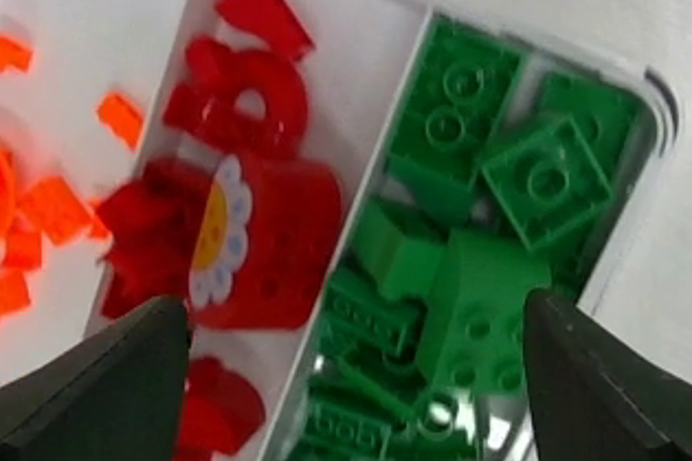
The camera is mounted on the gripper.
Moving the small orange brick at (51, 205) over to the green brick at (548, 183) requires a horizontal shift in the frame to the right.
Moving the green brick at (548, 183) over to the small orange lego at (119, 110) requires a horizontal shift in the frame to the left.
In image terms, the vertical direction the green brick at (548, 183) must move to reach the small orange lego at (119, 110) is up.
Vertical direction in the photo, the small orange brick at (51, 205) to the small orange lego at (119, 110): up.
